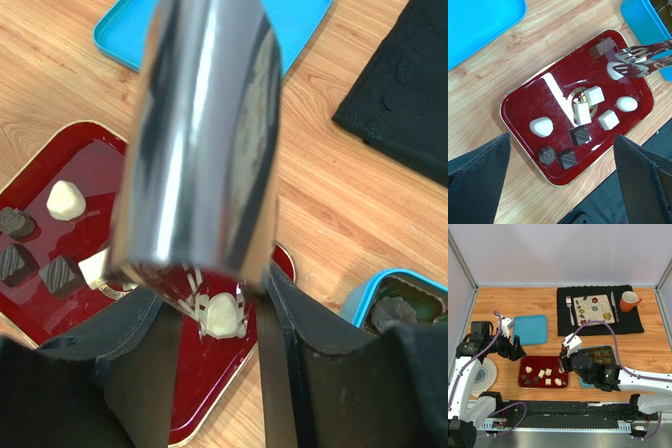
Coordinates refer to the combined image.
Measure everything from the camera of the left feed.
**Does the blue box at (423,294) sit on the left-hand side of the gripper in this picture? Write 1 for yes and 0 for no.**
0

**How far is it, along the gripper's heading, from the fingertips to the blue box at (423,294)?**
Around 4.6 centimeters.

